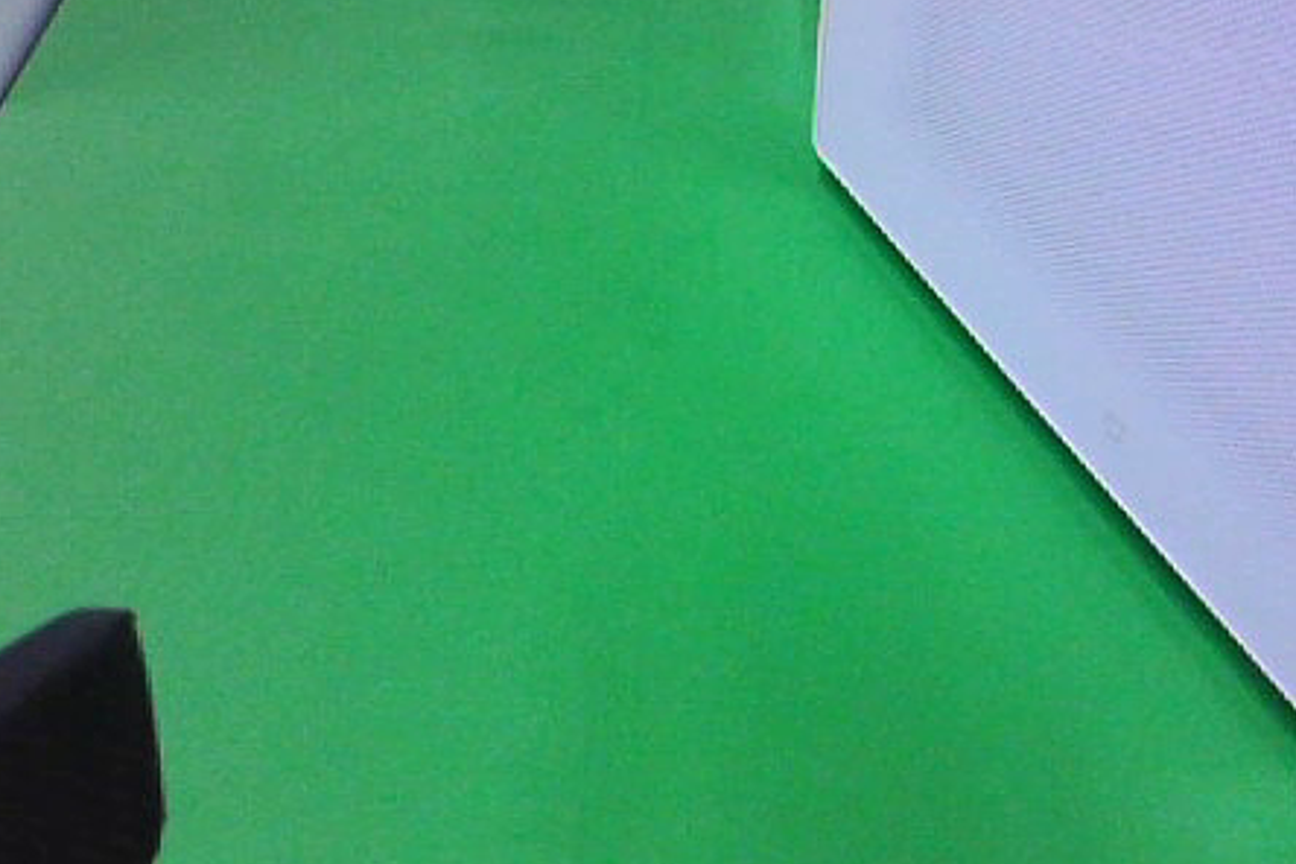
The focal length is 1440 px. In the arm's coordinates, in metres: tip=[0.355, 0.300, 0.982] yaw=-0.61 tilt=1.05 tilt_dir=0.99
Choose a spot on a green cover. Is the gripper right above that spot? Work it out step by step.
Green cover: pixel (678, 702)
Spot straight below the gripper: below the image
Gap right in the image ~ -0.022 m
Gap up in the image ~ 0.117 m
Image right, in the arm's axes = (cos(yaw), sin(yaw)) = (cos(-0.61), sin(-0.61)) = (0.820, -0.573)
Image up, in the arm's axes = (-sin(yaw), cos(yaw)) = (0.573, 0.820)
Move = gap right * image right + gap up * image up = -0.022 * (0.820, -0.573) + 0.117 * (0.573, 0.820) = (0.049, 0.109) m
Target = tip + move = (0.355, 0.300) + (0.049, 0.109) = (0.404, 0.409) m
Length of the move = sqrt(0.049**2 + 0.109**2) = 0.120 m
Lined up (within 0.02 m)? 0.120 >= 0.02, so no
